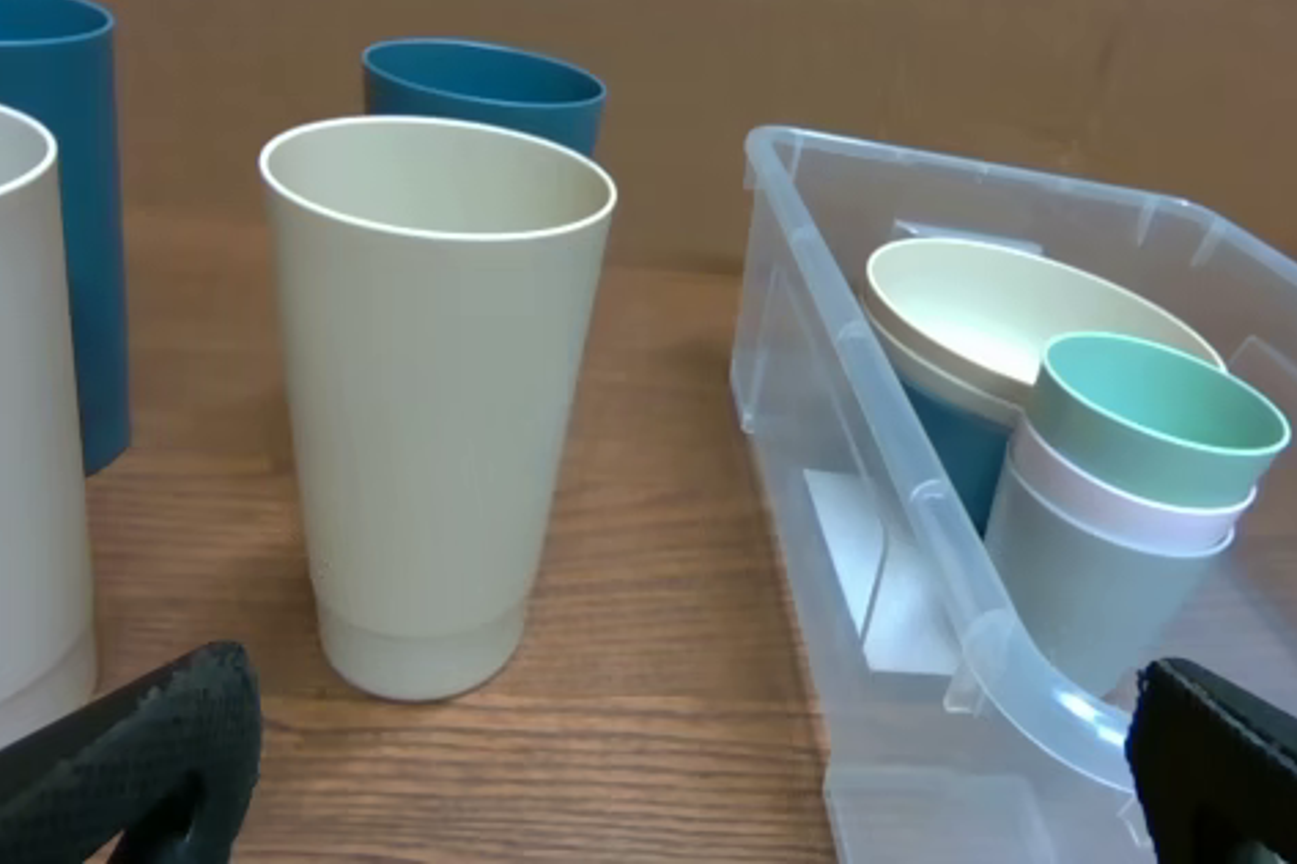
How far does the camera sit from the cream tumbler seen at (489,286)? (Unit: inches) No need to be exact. 8 in
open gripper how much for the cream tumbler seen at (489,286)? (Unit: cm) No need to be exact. 7 cm
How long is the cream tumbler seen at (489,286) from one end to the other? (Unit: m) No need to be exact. 0.18 m
